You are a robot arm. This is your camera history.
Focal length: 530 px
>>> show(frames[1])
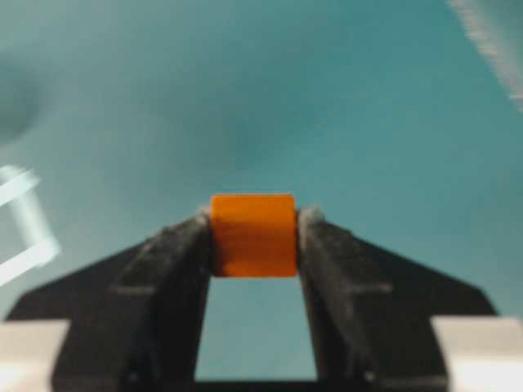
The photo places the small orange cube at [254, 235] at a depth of 13.8 cm.
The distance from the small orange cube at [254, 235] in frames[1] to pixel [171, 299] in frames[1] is 4.1 cm.
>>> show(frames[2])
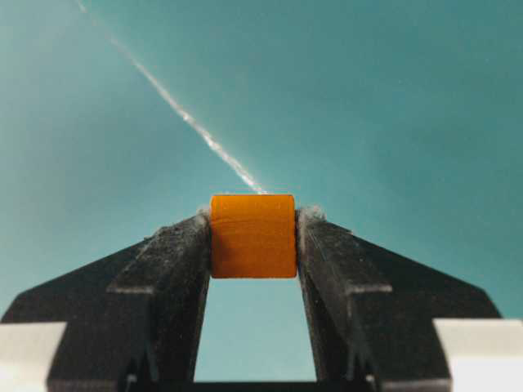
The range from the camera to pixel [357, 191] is 31.7 cm.
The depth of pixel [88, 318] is 8.1 cm.
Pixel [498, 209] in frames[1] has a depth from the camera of 31.7 cm.
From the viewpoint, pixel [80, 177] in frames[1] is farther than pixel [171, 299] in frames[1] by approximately 24.6 cm.
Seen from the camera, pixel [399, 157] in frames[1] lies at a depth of 32.8 cm.
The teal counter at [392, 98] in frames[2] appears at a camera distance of 31.7 cm.
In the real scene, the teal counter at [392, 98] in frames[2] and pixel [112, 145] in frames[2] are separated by 17.9 cm, point to point.
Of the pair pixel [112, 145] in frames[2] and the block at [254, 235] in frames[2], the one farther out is pixel [112, 145] in frames[2].
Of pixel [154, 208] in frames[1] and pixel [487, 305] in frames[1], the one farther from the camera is pixel [154, 208] in frames[1].
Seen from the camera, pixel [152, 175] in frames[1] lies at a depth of 34.2 cm.
